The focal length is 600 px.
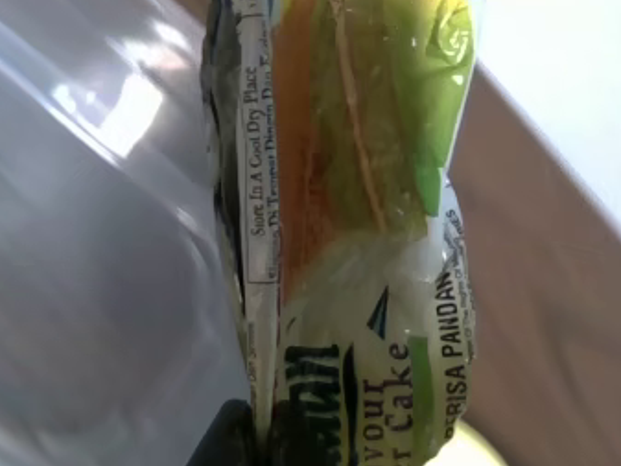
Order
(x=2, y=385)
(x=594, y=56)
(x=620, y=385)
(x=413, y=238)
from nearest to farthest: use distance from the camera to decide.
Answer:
(x=413, y=238) < (x=2, y=385) < (x=594, y=56) < (x=620, y=385)

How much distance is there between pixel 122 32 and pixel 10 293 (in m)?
0.129

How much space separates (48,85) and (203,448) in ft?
0.703

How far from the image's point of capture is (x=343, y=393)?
0.099 meters

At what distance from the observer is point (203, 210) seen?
0.271 metres

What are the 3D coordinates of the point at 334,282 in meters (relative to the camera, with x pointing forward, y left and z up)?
(0.097, -0.004, -0.008)

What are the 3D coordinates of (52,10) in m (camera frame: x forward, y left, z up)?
(0.253, 0.114, 0.099)

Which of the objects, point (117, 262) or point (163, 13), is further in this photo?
point (163, 13)

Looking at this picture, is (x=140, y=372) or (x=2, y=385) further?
(x=140, y=372)

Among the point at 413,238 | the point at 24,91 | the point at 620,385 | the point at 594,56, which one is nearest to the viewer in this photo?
the point at 413,238

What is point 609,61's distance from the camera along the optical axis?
1.132ft

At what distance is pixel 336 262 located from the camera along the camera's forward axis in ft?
0.317

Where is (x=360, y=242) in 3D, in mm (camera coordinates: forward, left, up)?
(97, -8, -1)

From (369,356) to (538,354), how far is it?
30.2 centimetres

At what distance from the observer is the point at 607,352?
1.315 feet

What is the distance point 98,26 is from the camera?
26.2cm

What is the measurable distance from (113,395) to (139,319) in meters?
0.032

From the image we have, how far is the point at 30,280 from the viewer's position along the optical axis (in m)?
0.226

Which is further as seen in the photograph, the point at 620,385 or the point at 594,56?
the point at 620,385

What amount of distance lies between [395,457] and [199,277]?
175 mm

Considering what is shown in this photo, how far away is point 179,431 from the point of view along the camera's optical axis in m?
0.244

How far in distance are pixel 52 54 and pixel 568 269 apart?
329 mm

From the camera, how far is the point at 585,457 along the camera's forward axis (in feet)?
1.217
